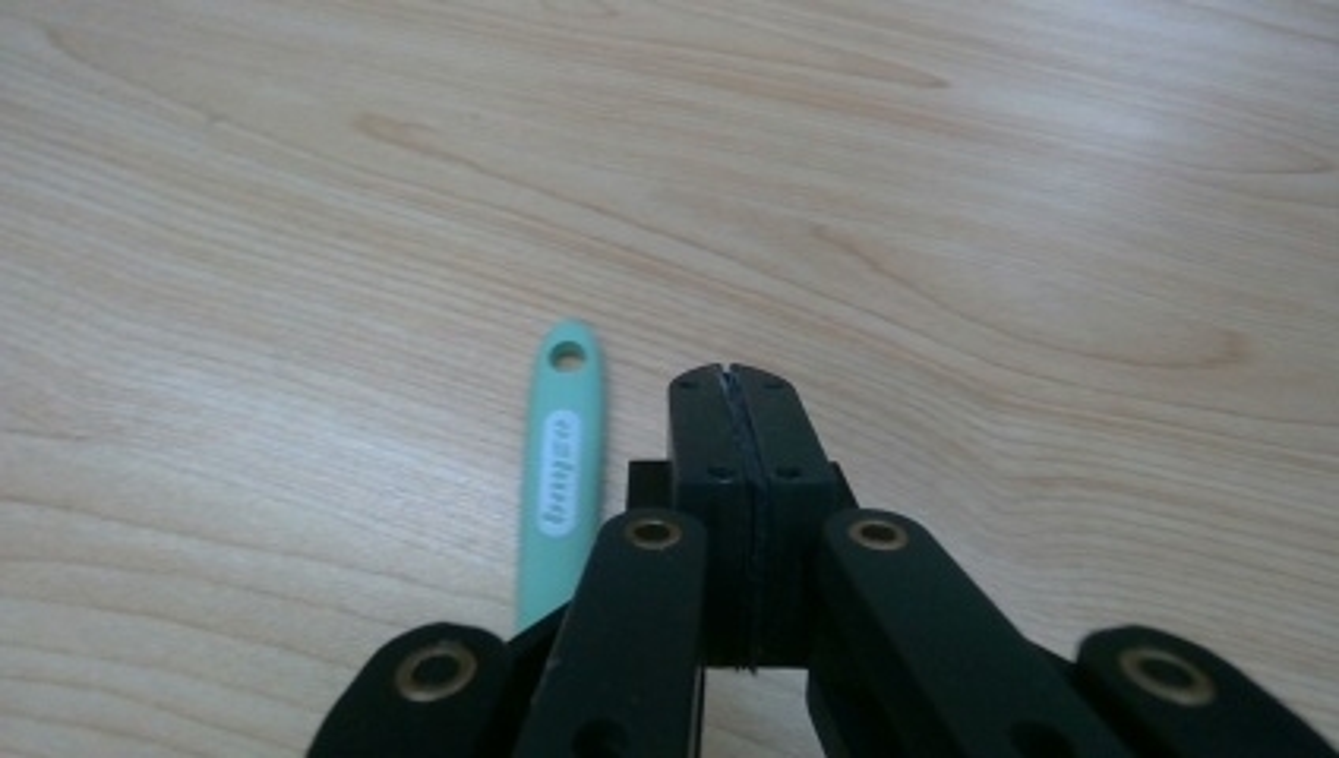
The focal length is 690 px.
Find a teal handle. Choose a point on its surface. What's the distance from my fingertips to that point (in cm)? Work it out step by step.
Where the fingertips would meet: at (721, 431), depth ≈ 11.2 cm
Teal handle: at (563, 437), depth ≈ 13.2 cm
Ahead = object depth - fingertip depth = 13.2 - 11.2 = 2.0 cm
Right of the fingertips ≈ -2.9 cm
Down from the fingertips ≈ 0.3 cm
Distance = sqrt(ahead^2 + right^2 + down^2) = sqrt(2.0^2 + (-2.9)^2 + 0.3^2) = 3.5 cm
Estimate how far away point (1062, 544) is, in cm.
13.3
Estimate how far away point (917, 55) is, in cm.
18.5
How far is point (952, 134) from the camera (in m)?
0.174
